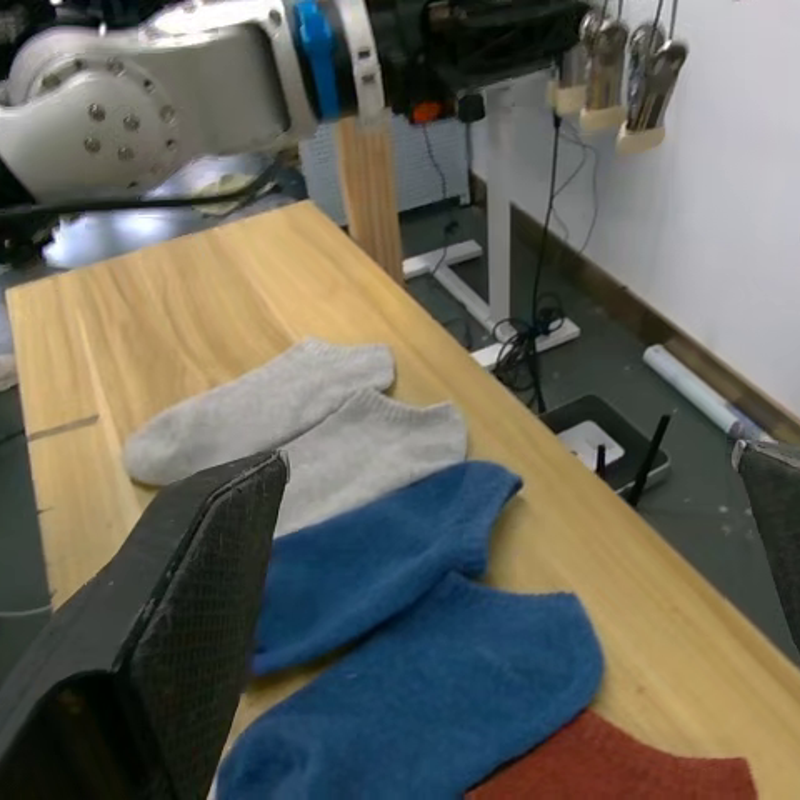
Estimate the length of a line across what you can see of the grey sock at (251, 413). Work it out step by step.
Actual size: about 19.4 cm
Opposite edges: (131, 474), (384, 346)
Apparent size = sqrt((384 - 131)^2 + (474 - 346)^2) = 284 px
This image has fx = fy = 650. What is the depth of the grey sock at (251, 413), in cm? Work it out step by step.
Distance from the camera = focal length * actual size / apparent size = 650 * 19.4 / 284 = 44.4 cm
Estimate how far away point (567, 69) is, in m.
0.30
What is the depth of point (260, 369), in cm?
49.3
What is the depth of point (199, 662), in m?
0.07
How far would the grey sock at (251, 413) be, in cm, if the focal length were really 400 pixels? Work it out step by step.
Distance from the camera = focal length * actual size / apparent size = 400 * 19.4 / 284 = 27.3 cm
